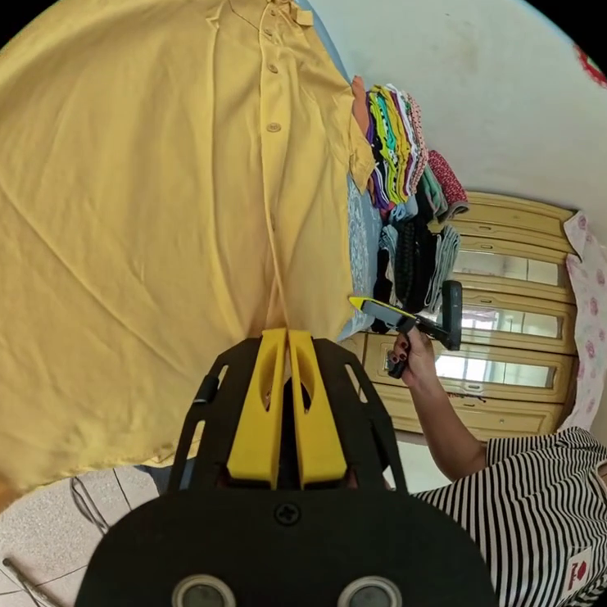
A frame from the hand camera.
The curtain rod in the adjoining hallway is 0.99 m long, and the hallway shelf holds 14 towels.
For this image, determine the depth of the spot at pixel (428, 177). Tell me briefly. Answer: Maybe 1339 millimetres.
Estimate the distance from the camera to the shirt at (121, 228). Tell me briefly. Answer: Looks like 126 millimetres.
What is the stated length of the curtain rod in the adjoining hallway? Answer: 0.99 m
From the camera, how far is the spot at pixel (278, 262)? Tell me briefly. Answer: 317 millimetres or so.
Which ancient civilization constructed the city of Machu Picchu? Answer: Machu Picchu was constructed by the Inca civilization.
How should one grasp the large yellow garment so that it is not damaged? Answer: Gently, by the fabric's edge, avoiding the buttons.
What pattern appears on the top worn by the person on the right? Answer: The top has black and white stripes.
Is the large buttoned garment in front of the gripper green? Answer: No, it is yellow.
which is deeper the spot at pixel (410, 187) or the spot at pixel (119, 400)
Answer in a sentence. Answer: The spot at pixel (410, 187) sits farther back.
